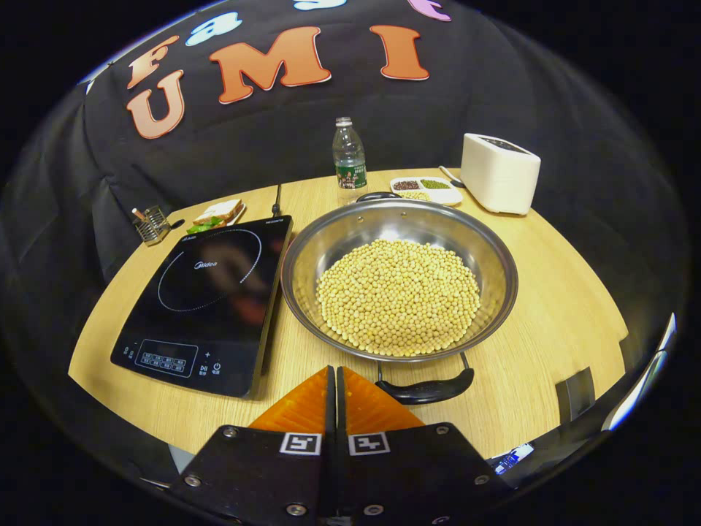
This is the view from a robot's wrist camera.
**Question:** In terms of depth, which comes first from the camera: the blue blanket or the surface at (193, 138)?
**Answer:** Can't see any blue blanket

**Question:** Give me the difference in range between the surface at (473, 258) and the surface at (517, 368), the first being farther.
**Answer:** ~9.8cm

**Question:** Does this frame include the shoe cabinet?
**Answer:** No

**Question:** Find a white boxy appliance. Give the pixel, then the depth in cm.
**Answer:** (499, 173), 35.4cm

